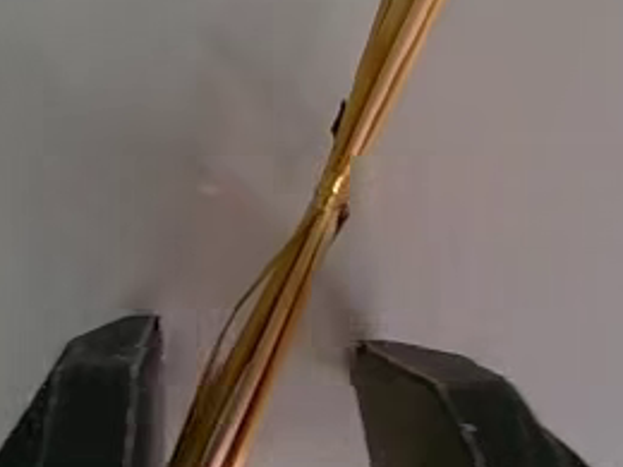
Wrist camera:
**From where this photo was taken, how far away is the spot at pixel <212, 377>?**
4.2 inches.

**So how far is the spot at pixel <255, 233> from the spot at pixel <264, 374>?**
0.6 inches.

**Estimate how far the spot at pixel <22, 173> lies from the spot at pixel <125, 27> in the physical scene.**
0.8 inches.

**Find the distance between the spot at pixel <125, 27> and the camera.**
4.0 inches.

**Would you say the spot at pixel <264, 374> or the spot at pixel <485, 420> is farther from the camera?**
The spot at pixel <264, 374>.

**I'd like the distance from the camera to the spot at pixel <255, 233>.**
4.3 inches.

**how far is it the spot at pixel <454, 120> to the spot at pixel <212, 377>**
1.5 inches.

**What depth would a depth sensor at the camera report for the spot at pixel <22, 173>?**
4.1 inches.

